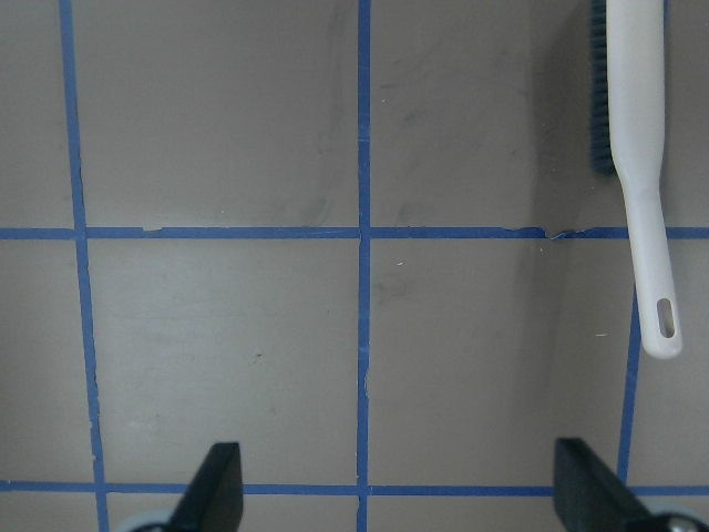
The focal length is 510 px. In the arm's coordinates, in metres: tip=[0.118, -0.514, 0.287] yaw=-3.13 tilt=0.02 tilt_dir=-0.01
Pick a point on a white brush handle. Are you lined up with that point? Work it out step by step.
White brush handle: pixel (634, 21)
Going straight down, the gripper lands at: (378, 301)
Error right in the image: about 0.181 m
Error up in the image: about 0.210 m
Image right, in the arm's axes = (cos(yaw), sin(yaw)) = (cos(-3.13), sin(-3.13)) = (-1.000, -0.012)
Image up, in the arm's axes = (-sin(yaw), cos(yaw)) = (0.012, -1.000)
Move = error right * image right + error up * image up = 0.181 * (-1.000, -0.012) + 0.210 * (0.012, -1.000) = (-0.178, -0.212) m
Target = tip + move = (0.118, -0.514) + (-0.178, -0.212) = (-0.060, -0.726) m
Distance to move = sqrt((-0.178)^2 + (-0.212)^2) = 0.277 m
Lined up (within 0.02 m)? 0.277 >= 0.02, so no
